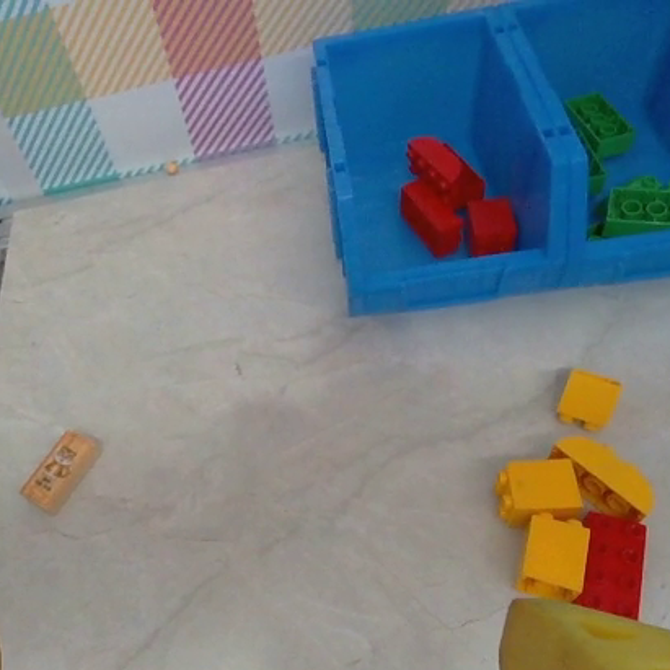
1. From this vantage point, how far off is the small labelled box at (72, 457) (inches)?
18.9 inches.
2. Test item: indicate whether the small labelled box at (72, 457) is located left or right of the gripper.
Left.
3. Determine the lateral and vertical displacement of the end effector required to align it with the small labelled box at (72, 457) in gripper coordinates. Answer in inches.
5.0 inches left, 7.1 inches down.
